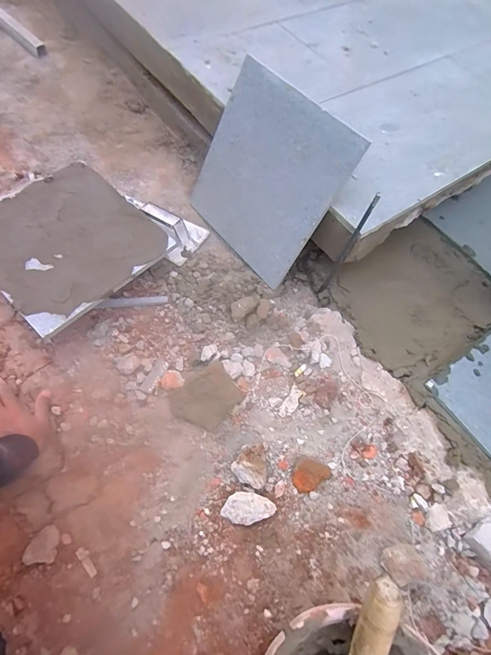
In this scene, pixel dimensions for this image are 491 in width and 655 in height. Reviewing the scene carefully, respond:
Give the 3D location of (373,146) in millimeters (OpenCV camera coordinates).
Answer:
(244, -346, 699)

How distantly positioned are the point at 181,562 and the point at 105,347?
378 mm

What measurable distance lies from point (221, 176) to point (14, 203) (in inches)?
15.85

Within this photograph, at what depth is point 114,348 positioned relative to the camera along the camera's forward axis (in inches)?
26.77

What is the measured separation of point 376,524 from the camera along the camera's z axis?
1.883ft

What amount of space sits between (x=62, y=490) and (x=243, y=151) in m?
0.656

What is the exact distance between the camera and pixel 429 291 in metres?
0.742

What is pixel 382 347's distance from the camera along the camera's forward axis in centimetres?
67.1

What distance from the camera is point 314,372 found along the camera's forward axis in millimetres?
658

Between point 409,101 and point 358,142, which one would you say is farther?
point 409,101

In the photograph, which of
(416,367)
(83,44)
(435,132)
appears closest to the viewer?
(416,367)

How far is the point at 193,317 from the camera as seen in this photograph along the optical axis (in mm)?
719

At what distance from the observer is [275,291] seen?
2.378 ft

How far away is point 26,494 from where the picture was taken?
1.760 feet

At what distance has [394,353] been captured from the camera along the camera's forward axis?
2.195 ft

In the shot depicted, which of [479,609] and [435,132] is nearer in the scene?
[479,609]

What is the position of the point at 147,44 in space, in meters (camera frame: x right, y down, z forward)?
(-0.222, -0.644, 0.830)

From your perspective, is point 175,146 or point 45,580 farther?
point 175,146

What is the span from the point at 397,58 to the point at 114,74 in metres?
0.734

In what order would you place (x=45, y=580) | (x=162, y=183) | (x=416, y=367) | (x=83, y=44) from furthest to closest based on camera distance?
(x=83, y=44), (x=162, y=183), (x=416, y=367), (x=45, y=580)

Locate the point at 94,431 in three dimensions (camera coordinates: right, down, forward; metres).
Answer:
(-0.251, 0.174, 0.606)

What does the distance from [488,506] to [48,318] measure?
0.759 m

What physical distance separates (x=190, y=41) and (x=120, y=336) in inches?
26.03
